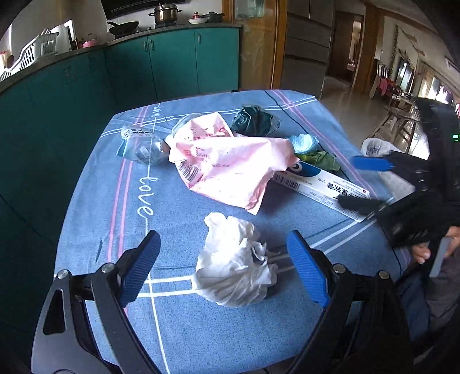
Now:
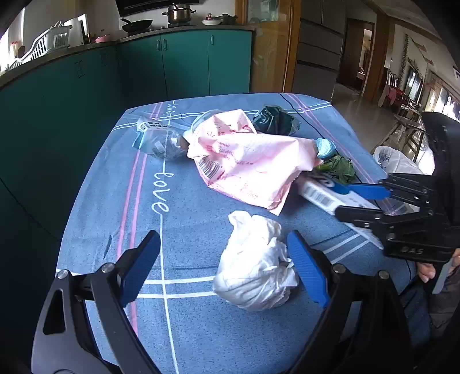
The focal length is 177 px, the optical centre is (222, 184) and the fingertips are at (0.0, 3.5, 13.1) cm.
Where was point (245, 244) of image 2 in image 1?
[220, 244]
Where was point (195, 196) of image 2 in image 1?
[177, 199]
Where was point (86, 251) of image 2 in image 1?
[80, 255]
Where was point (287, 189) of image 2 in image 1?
[262, 189]
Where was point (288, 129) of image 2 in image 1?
[267, 127]
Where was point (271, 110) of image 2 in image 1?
[249, 110]
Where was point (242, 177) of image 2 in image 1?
[220, 179]
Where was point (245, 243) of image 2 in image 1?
[220, 243]
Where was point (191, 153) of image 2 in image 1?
[172, 158]
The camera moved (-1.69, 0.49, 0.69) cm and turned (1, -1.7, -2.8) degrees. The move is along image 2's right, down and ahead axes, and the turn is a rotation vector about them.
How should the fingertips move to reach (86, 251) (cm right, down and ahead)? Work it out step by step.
In image 1: (80, 255)
Lens distortion: too large to triangulate
Depth by eye ~ 14.1 cm
Right of the camera ~ -15.0 cm
Down from the camera ~ 7.3 cm
Offset = (right, down, depth) - fingertips = (-15.0, 7.3, 14.1) - (0.0, 3.5, 13.1) = (-15.0, 3.8, 1.0) cm
Is that point where the fingertips would close? no
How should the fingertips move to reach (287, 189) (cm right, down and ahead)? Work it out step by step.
In image 1: (262, 189)
Lens distortion: small
Corrected for the turn = (262, 189) rotated by (-1, 1.7, 2.8) degrees = (267, 194)
Disparity in x = 267 - 287 = -20 px
Pixels from centre = 267 - 222 = 45 px
Depth = (focal length * move right - pixels from centre * move ahead) / disparity = (177 * (-1.69) - 45 * 0.69) / (-20) = (-299.13 - 31.05) / (-20) = -330.18 / (-20) = 16.5 cm
Right of the camera ~ 6.3 cm
Down from the camera ~ 0.4 cm
Offset = (right, down, depth) - fingertips = (6.3, 0.4, 16.5) - (0.0, 3.5, 13.1) = (6.3, -3.1, 3.4) cm
Is that point where the fingertips would close? no
